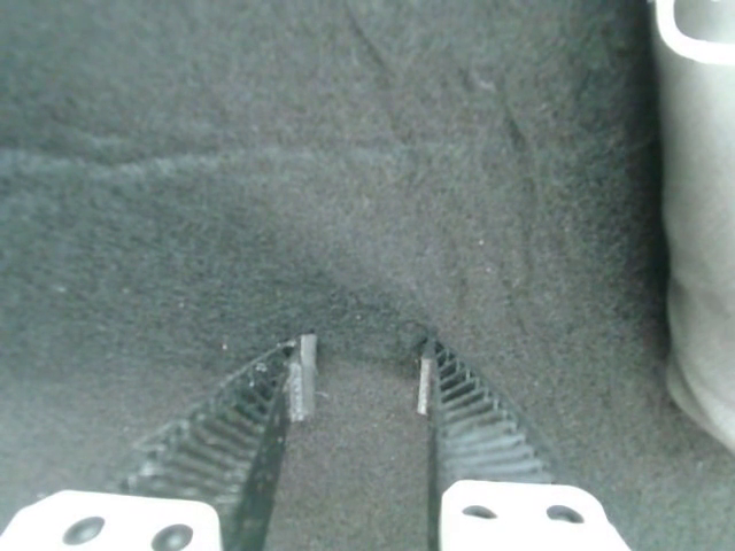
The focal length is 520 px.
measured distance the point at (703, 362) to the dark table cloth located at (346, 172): 11.2 centimeters
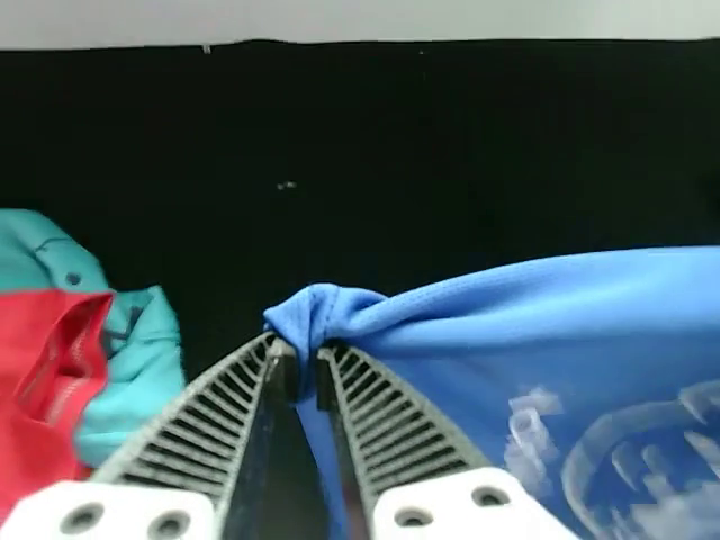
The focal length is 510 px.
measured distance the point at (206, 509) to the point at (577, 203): 39.5 centimeters
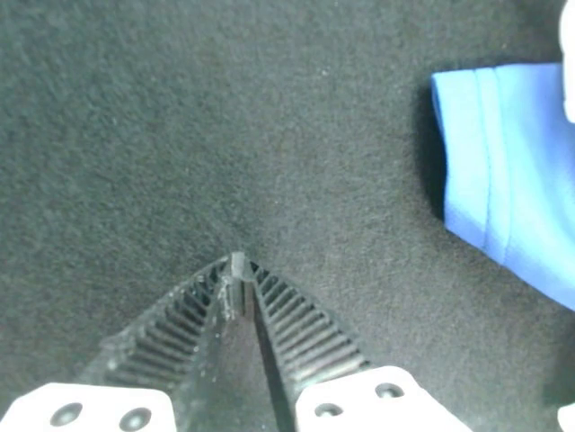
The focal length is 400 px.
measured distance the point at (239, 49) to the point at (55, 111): 7.3 centimeters
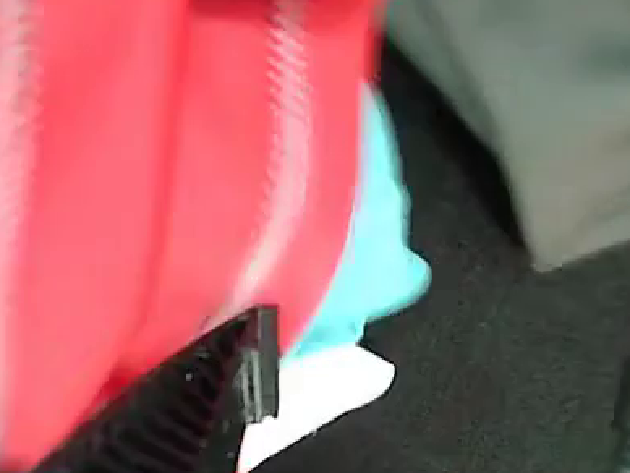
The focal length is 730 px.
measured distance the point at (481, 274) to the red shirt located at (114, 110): 10.6 centimeters
